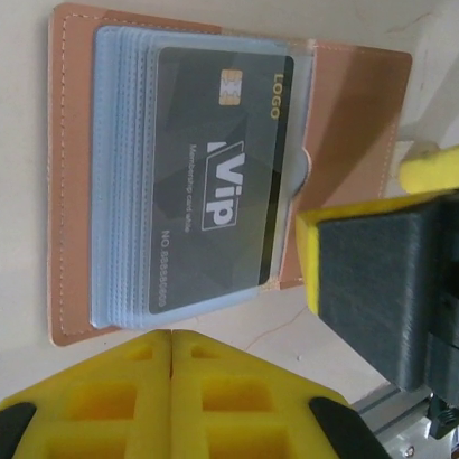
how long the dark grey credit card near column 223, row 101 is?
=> 8.5 cm
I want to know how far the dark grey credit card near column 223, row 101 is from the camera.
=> 14.2 cm
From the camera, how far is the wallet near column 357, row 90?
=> 18.0 cm
